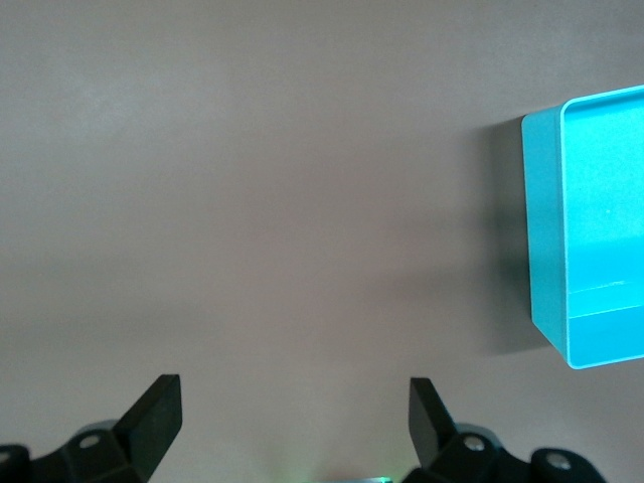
How far away does the point at x=482, y=368 sit from the point where this was shot in cm?
58.1
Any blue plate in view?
no
